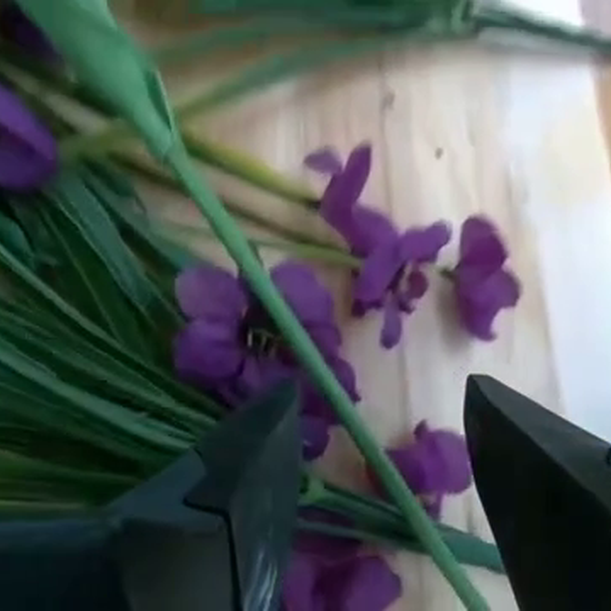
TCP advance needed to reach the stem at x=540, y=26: 0.146 meters
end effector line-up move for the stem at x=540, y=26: 0.072 meters to the right, then 0.085 meters up
